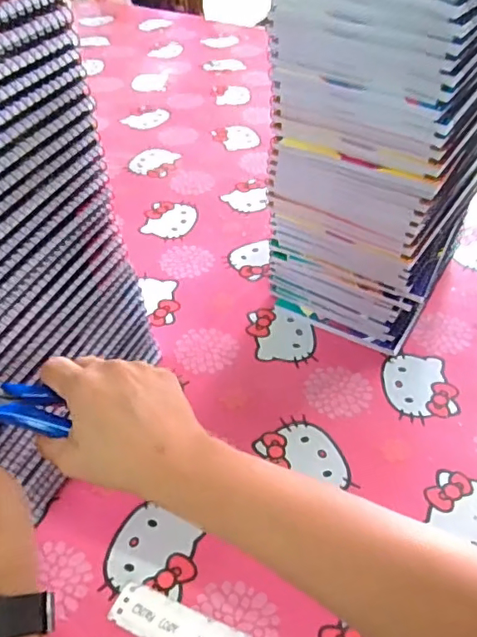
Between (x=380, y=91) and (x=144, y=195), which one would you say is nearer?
(x=380, y=91)

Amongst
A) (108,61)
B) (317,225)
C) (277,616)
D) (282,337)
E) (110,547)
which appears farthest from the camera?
(108,61)

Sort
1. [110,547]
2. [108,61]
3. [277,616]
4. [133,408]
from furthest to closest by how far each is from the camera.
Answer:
[108,61], [110,547], [277,616], [133,408]

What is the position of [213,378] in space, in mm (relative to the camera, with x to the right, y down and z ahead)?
(-24, 62, 552)

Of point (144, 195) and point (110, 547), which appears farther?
point (144, 195)

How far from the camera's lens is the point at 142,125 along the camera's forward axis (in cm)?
94.6

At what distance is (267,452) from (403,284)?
0.20 m

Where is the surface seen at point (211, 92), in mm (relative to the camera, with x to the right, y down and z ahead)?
(-46, -409, 1019)

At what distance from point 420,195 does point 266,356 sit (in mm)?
229

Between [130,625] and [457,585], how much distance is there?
25.4 centimetres

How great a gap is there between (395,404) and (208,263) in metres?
0.30

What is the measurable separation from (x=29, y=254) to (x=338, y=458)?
30.1 cm

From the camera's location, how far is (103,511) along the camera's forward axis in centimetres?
46.1

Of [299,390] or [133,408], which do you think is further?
[299,390]

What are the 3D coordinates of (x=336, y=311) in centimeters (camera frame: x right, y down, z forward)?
(10.7, -0.7, 58.2)

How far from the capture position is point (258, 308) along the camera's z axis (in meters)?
0.62

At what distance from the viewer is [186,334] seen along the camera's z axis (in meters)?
0.60

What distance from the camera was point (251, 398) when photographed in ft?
1.75

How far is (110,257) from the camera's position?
45.9 centimetres

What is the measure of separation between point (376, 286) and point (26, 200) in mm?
323

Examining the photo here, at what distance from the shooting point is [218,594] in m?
0.41

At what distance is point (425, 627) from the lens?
0.26 m

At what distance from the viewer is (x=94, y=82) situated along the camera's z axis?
1.07 metres
